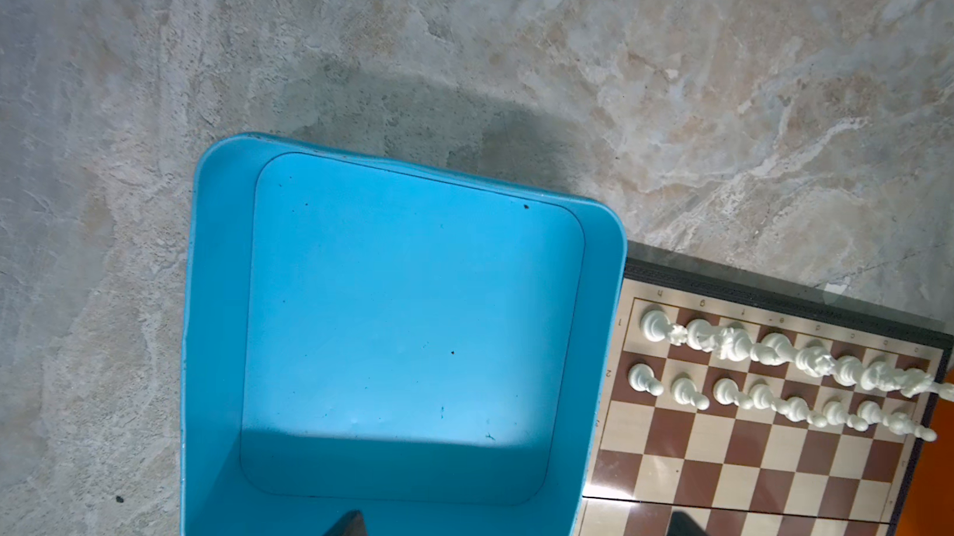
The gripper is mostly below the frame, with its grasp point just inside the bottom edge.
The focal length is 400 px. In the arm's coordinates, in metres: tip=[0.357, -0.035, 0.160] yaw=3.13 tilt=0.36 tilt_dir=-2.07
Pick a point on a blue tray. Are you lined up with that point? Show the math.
Blue tray: pixel (399, 338)
Going straight down, the gripper lands at: (469, 355)
Gap right in the image ≈ -0.041 m
Gap up in the image ≈ 0.012 m
Image right, in the arm's axes = (cos(yaw), sin(yaw)) = (cos(3.13), sin(3.13)) = (-1.000, 0.012)
Image up, in the arm's axes = (-sin(yaw), cos(yaw)) = (-0.012, -1.000)
Move = gap right × image right + gap up × image up = -0.041 × (-1.000, 0.012) + 0.012 × (-0.012, -1.000) = (0.041, -0.012) m
New position = tip + move = (0.357, -0.035) + (0.041, -0.012) = (0.398, -0.047) m
Distance to move = √(0.041² + (-0.012)²) = 0.043 m
Lined up (within 0.02 m)? 0.043 ≥ 0.02, so no
